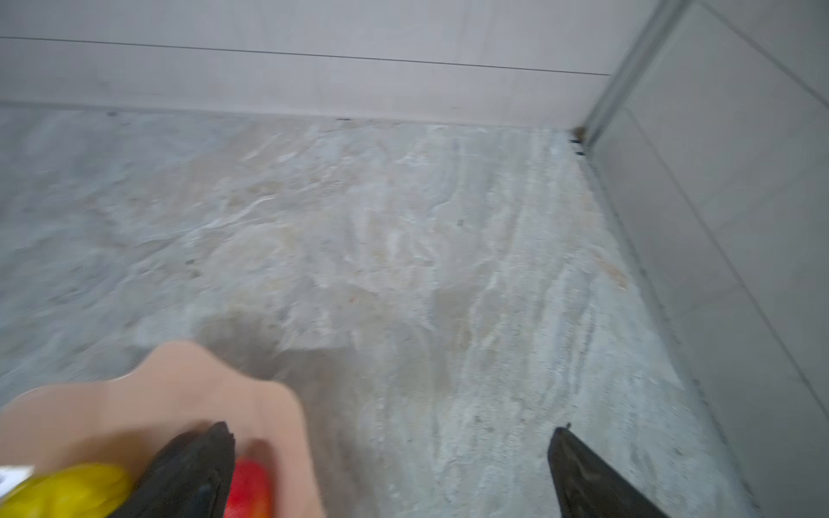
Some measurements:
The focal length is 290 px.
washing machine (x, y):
no washing machine in view
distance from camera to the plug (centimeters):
no plug in view
gripper tip distance to the yellow fruit (centimeters):
24.3
